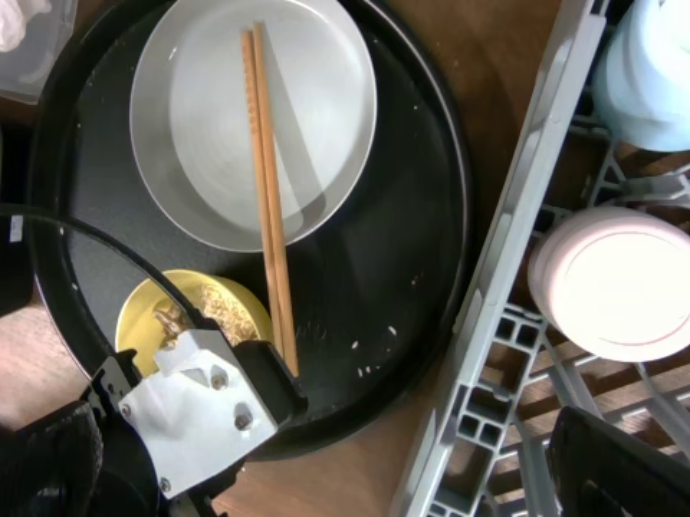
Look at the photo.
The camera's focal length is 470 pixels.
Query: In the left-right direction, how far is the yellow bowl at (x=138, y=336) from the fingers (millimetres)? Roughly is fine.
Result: 136 millimetres left.
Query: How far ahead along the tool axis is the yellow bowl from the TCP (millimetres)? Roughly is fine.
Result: 220 millimetres.
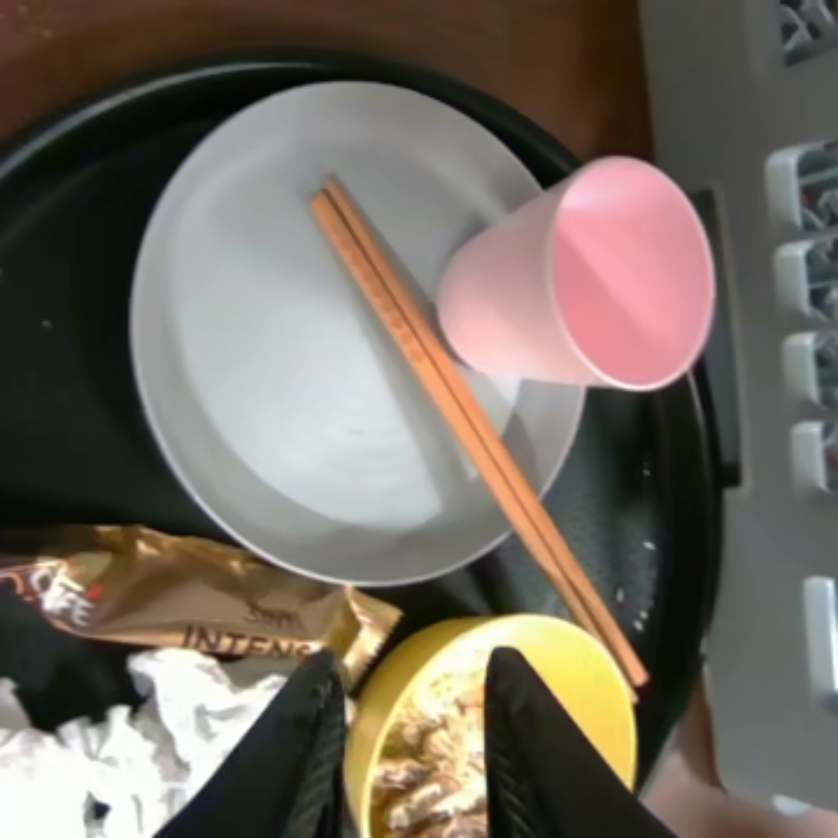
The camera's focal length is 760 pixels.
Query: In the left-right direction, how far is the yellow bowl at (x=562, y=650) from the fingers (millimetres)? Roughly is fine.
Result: 57 millimetres right.
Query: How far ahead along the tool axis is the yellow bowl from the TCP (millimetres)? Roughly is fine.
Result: 159 millimetres.
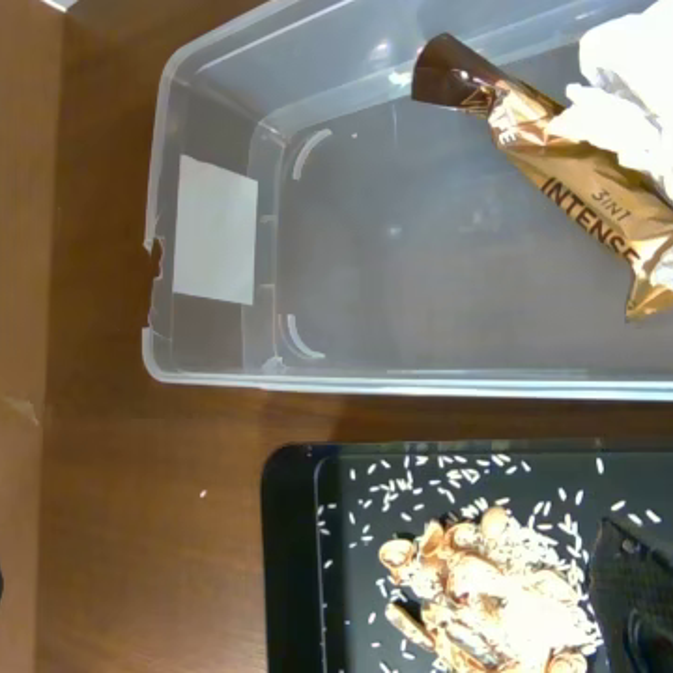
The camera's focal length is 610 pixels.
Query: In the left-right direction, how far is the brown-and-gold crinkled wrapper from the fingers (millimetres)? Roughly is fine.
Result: 130 millimetres right.
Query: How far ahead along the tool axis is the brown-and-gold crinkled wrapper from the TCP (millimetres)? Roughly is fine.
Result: 189 millimetres.
